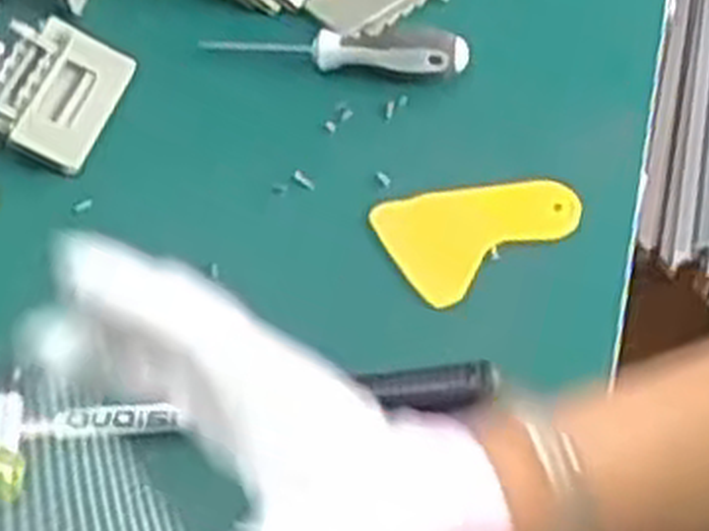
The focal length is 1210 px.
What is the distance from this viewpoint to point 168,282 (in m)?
0.381

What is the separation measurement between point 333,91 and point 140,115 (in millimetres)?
110

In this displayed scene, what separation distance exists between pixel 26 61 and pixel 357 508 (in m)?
0.408

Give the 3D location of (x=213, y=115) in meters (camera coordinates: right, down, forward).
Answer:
(-0.080, -0.085, 0.686)

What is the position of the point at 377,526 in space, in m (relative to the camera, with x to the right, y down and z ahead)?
(0.007, 0.080, 0.378)

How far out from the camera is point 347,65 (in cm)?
69.7

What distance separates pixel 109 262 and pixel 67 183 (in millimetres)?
312

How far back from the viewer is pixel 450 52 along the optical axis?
2.252ft

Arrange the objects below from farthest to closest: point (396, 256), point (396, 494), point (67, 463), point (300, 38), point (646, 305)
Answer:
point (646, 305) > point (300, 38) > point (396, 256) > point (67, 463) > point (396, 494)

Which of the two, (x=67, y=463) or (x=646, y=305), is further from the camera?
(x=646, y=305)

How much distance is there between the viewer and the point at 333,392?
1.320ft

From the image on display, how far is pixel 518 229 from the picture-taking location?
0.636 m

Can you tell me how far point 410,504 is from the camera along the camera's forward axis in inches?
15.19

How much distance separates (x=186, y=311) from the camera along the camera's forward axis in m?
0.376

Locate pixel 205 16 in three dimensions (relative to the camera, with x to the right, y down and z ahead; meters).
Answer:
(-0.090, -0.152, 0.734)

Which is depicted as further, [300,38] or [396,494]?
[300,38]

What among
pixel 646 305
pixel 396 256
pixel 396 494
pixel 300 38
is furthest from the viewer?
pixel 646 305

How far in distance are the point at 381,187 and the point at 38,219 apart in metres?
0.186

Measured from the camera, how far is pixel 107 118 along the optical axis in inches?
27.10

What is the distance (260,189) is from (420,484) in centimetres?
30.2

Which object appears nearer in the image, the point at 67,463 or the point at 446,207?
the point at 67,463

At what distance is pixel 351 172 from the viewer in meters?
0.675

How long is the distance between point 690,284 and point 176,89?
0.431m
